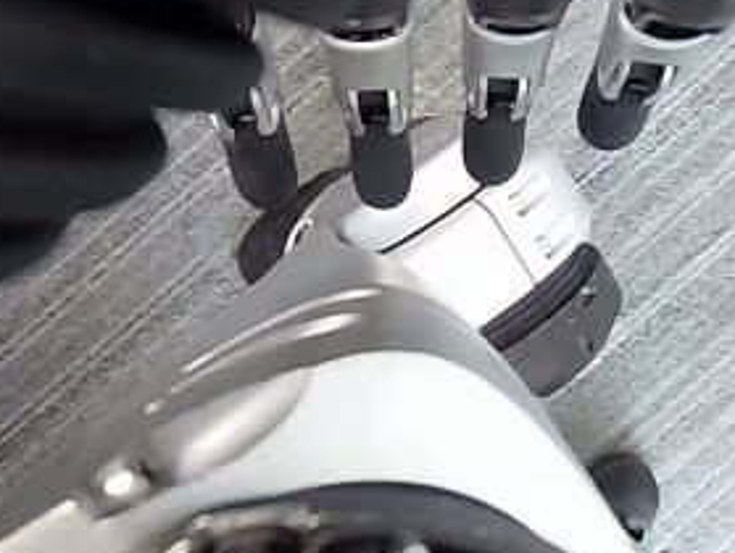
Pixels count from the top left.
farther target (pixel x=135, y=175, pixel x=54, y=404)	pixel x=54, y=404
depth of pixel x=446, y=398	12.1 cm
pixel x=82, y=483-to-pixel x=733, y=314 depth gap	51.3 cm
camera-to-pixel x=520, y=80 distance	16.6 cm
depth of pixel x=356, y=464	10.4 cm
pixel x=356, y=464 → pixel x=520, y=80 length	9.7 cm
